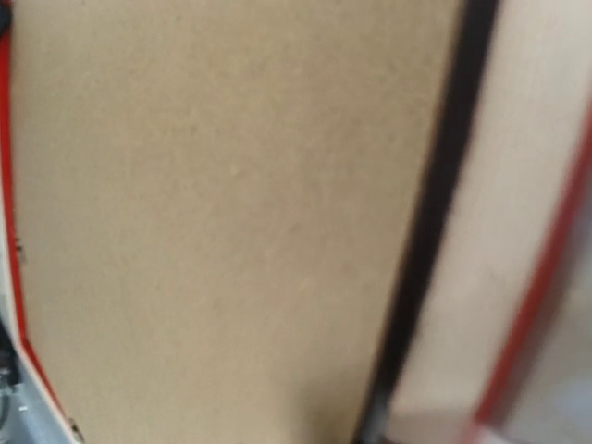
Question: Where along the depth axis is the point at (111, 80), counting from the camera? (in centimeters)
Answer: around 16.4 centimeters

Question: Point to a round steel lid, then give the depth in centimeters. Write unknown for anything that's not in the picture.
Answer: unknown

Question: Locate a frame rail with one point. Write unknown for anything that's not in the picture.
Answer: (499, 278)

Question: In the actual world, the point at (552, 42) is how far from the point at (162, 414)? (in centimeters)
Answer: around 17.7 centimeters

